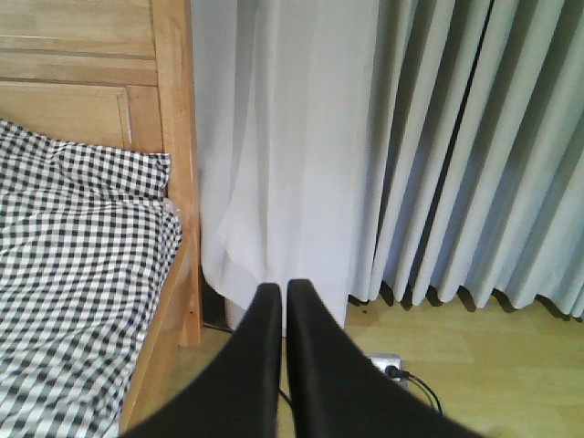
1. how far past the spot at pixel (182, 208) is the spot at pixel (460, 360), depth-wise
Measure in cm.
~26.5 cm
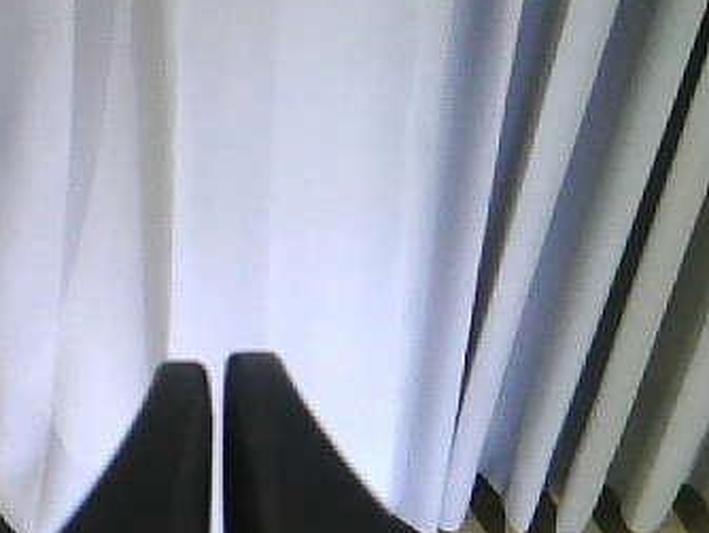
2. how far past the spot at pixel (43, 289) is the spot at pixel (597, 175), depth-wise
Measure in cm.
~17.9 cm
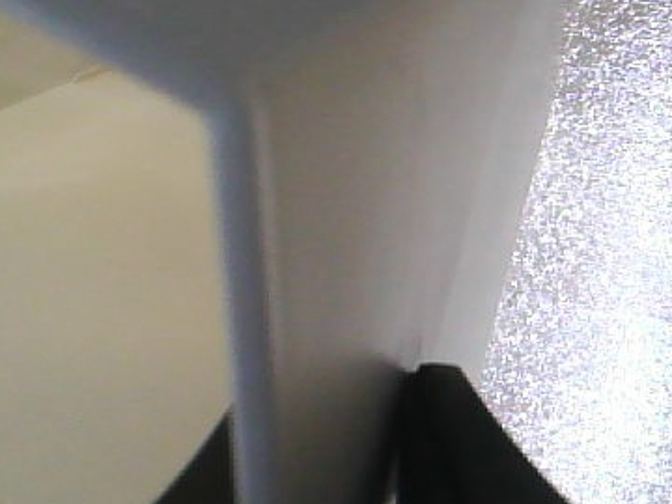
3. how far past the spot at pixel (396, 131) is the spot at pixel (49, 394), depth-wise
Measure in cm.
~21.3 cm
